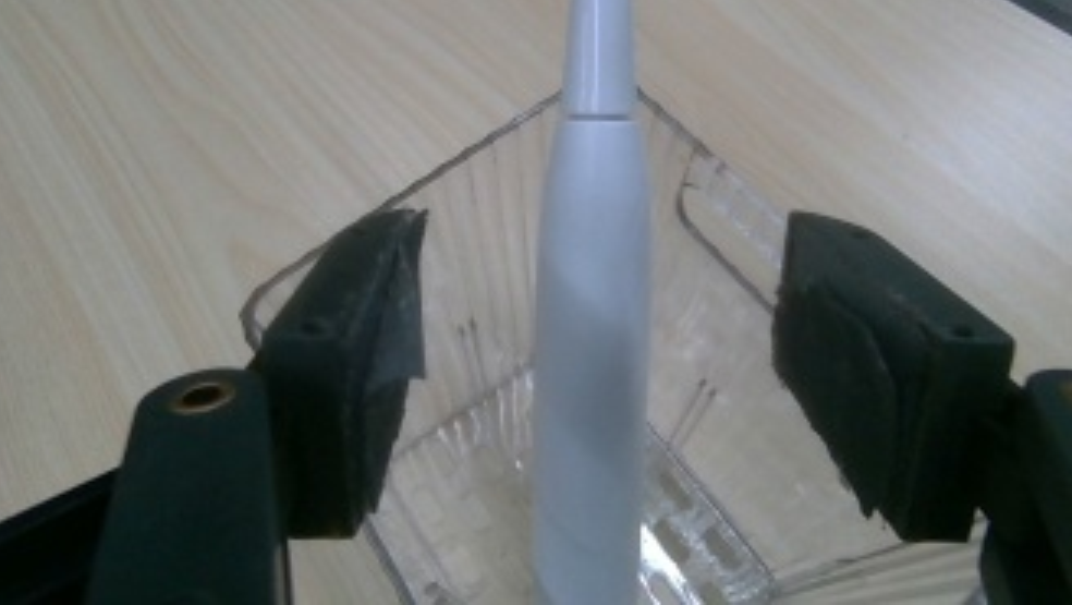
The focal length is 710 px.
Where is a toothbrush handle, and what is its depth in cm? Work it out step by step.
Location: (589, 295)
Edges: (544, 212), (648, 212)
Size in pixels = 648 - 544 = 104 px
True size ≈ 2.1 cm
Depth = focal length * true size / size in pixels = 710 * 2.1 / 104 = 14.3 cm
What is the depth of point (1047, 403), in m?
0.064
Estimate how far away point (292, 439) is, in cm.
7.0
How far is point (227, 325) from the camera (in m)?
0.244
